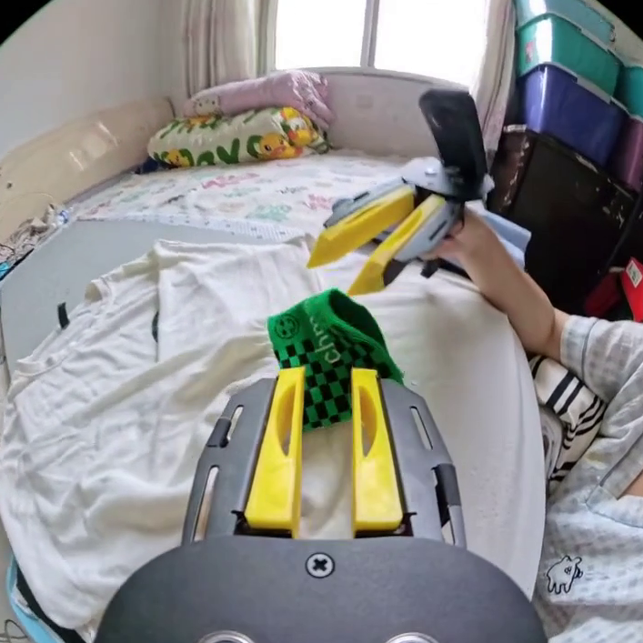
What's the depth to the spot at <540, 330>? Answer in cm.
43.4 cm
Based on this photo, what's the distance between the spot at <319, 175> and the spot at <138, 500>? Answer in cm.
141.9 cm
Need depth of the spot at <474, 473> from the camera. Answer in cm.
23.7 cm
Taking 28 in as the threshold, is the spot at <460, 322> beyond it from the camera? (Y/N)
N
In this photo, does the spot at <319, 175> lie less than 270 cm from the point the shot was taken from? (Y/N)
Y
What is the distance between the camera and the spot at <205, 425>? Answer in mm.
277 mm
